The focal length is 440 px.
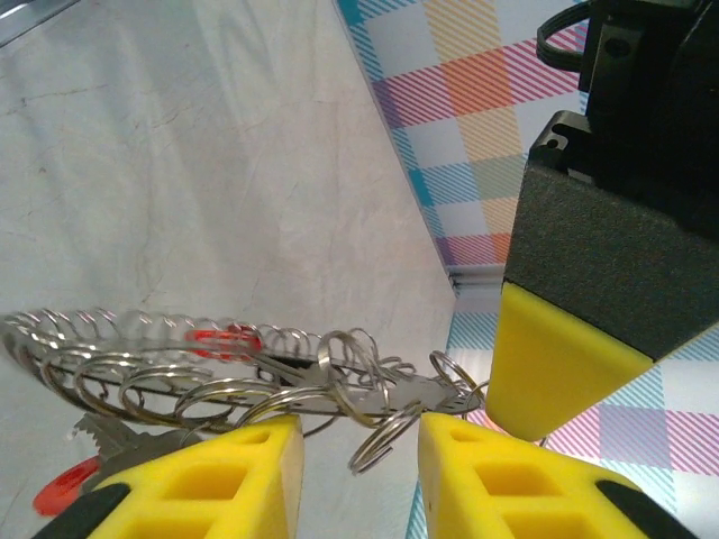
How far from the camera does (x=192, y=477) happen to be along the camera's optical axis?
2.80 inches

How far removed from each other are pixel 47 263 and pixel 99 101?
0.352ft

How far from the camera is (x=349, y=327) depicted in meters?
0.529

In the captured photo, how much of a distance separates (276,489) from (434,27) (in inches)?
25.67

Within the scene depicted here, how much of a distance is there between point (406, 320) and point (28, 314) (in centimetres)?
51.0

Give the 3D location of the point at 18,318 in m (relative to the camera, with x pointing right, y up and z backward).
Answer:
(-0.178, -0.025, -0.231)

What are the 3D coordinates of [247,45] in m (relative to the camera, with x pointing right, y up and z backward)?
(-0.096, 0.203, -0.395)

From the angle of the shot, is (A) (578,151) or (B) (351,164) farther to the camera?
(B) (351,164)

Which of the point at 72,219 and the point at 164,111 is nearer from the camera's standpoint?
the point at 72,219

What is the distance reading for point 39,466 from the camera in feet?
0.786

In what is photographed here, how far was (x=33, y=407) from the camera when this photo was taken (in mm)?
238

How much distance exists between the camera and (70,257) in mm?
257

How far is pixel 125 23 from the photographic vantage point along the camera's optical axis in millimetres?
292

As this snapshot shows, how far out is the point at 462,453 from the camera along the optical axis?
0.234 ft

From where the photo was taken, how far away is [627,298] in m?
0.095

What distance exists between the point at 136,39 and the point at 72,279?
0.169 metres

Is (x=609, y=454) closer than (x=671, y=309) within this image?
No
